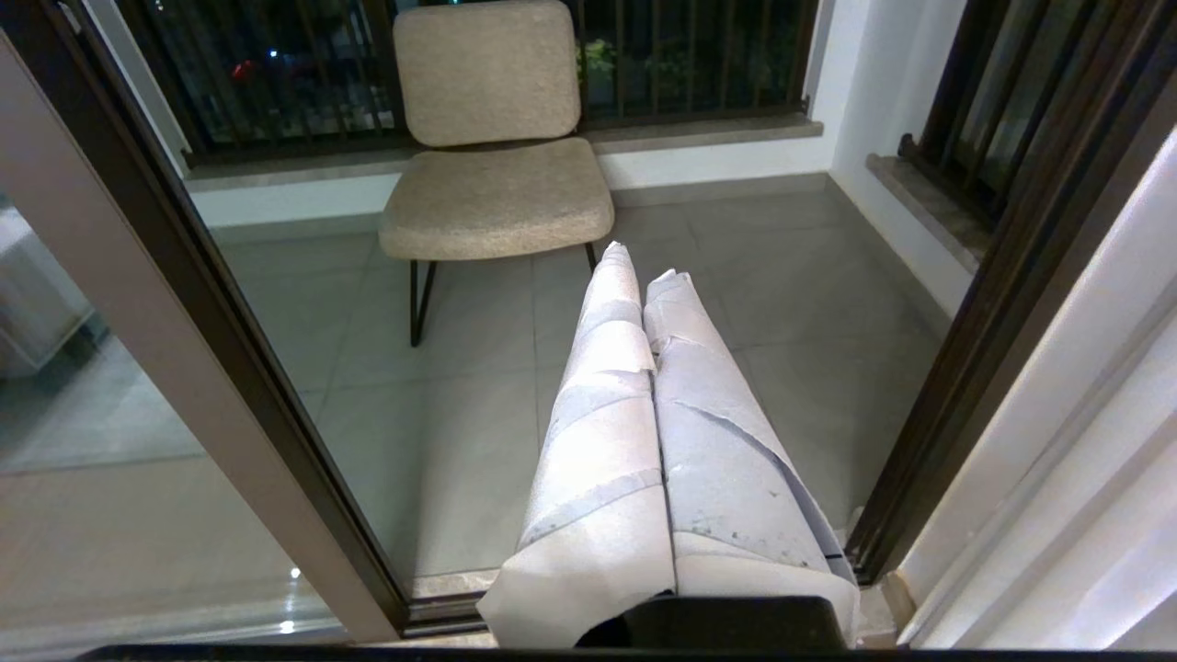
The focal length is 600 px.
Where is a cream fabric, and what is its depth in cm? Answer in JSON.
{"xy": [484, 53], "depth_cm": 171.5}
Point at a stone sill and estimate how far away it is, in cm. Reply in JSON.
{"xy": [721, 131], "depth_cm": 209.5}
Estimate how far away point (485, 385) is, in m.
1.659
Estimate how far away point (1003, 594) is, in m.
0.782
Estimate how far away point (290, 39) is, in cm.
187.6
